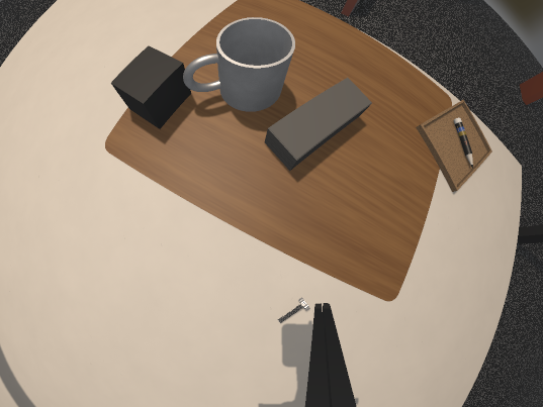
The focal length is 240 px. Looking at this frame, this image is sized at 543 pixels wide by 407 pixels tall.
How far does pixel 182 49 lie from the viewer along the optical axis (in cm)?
26.8

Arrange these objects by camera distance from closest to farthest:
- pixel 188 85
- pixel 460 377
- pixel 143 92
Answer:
pixel 143 92
pixel 188 85
pixel 460 377

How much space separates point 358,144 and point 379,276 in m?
0.16

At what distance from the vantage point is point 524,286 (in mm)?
995

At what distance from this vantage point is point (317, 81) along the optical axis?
0.28 metres

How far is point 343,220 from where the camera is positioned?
0.839 feet

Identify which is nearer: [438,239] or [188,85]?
[188,85]

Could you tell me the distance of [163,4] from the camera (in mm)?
280

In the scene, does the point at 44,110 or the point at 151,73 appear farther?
the point at 44,110

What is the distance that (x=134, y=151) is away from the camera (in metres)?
0.24

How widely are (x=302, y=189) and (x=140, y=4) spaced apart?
1.371ft

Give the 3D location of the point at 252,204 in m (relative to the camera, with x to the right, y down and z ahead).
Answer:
(-0.020, 0.001, 0.247)

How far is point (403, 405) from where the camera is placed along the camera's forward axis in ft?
0.74

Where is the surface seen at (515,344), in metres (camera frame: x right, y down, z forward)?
(1.784, 1.063, 0.917)

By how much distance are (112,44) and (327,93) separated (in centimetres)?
32.4

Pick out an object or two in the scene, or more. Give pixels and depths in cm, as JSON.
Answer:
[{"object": "marker", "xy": [464, 139], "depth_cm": 28.7}, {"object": "block", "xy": [315, 122], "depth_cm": 23.1}, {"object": "mug", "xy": [248, 49], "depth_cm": 24.4}, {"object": "bolt", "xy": [295, 310], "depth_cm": 22.6}]

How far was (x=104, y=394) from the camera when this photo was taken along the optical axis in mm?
188

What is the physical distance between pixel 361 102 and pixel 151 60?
230 mm
